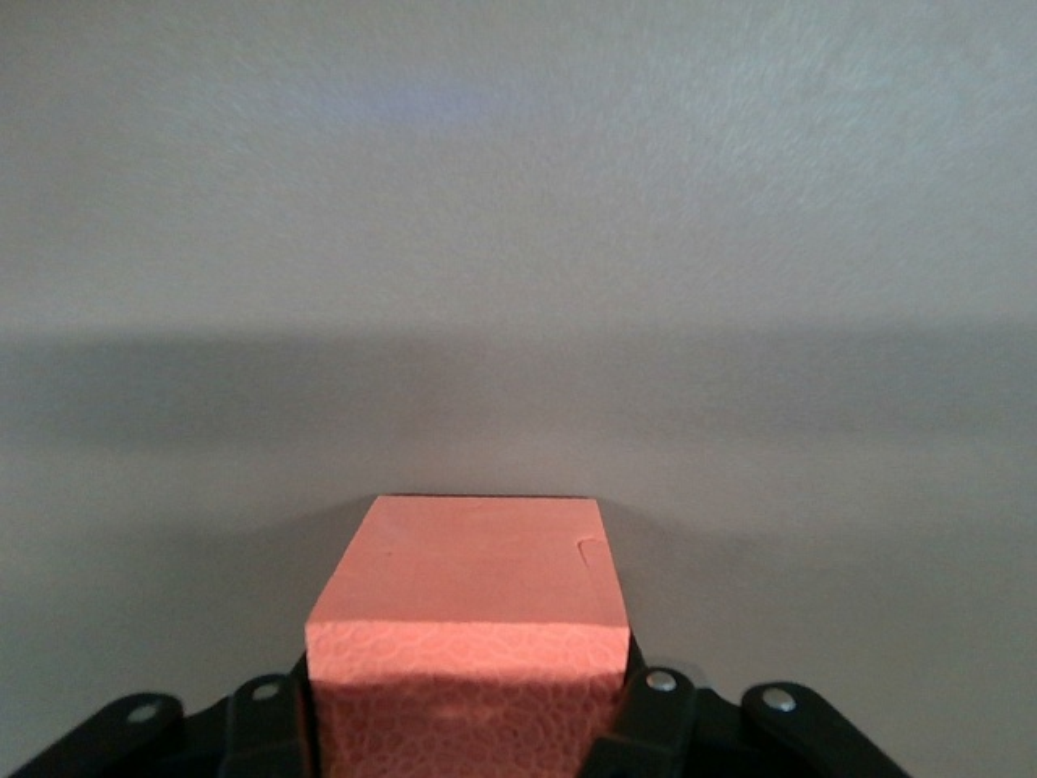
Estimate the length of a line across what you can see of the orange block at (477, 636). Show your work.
Physical size: about 5.9 cm
Opposite edges: (307, 636), (627, 636)
Size in the image = 627 - 307 = 320 px
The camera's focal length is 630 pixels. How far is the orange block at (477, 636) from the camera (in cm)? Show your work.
Depth = focal length * physical size / size in the image = 630 * 5.9 / 320 = 11.6 cm
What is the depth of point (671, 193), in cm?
15.4
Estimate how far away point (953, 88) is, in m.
0.15
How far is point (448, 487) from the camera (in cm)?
17.4
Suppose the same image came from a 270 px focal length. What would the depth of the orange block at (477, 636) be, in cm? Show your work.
Depth = focal length * physical size / size in the image = 270 * 5.9 / 320 = 5.0 cm
